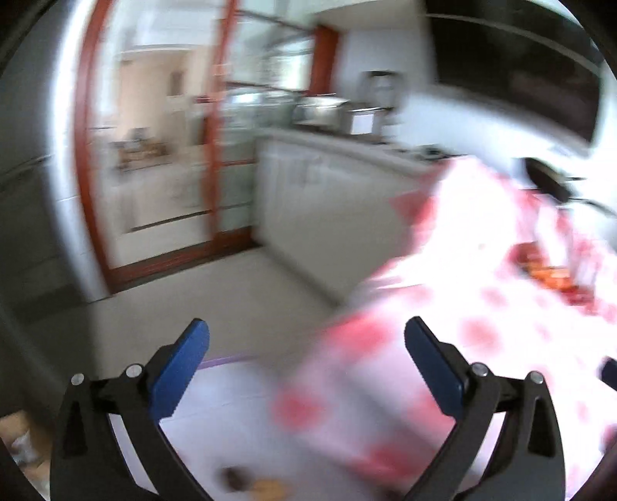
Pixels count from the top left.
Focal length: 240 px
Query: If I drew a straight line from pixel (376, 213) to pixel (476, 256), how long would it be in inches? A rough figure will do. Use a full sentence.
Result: A straight line from pixel (376, 213) to pixel (476, 256) would be 21 inches long.
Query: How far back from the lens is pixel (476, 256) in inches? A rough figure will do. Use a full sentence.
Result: Pixel (476, 256) has a depth from the camera of 13 inches.
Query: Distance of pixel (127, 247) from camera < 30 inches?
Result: No
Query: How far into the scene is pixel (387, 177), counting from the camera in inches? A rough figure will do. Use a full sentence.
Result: Pixel (387, 177) appears at a camera distance of 30 inches.
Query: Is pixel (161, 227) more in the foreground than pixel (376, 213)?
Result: No
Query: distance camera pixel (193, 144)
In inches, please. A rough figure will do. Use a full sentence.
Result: From where the picture was taken, pixel (193, 144) is about 45 inches away.
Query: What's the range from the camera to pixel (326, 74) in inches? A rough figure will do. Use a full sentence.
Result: Looking through the camera, pixel (326, 74) is about 51 inches away.
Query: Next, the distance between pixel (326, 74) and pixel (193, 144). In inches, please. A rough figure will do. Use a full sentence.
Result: Taking depth into account, pixel (326, 74) and pixel (193, 144) are 39 inches apart.
